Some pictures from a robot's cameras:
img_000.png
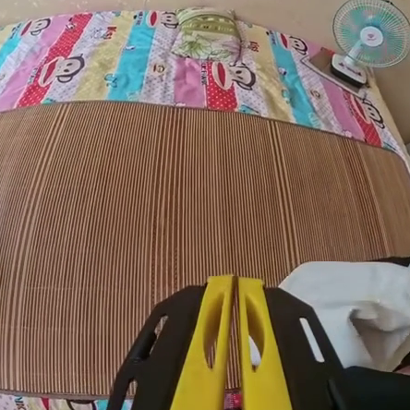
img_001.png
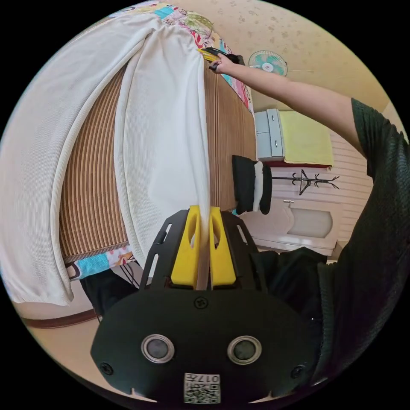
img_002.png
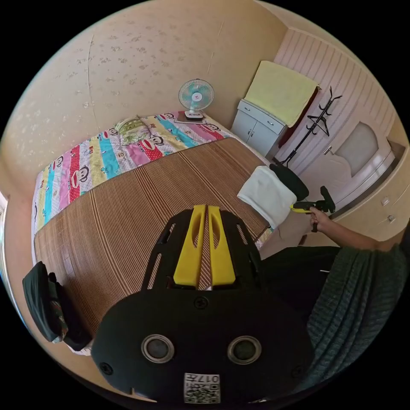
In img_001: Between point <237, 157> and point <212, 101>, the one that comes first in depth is point <212, 101>.
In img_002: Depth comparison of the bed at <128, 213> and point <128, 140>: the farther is point <128, 140>.
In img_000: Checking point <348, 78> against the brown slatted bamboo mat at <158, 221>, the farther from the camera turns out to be point <348, 78>.
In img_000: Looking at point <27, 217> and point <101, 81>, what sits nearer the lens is point <27, 217>.
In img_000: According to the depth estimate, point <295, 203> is 66.6 cm from the camera.
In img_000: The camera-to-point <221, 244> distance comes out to 57.9 cm.
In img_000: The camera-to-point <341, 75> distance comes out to 107.0 cm.
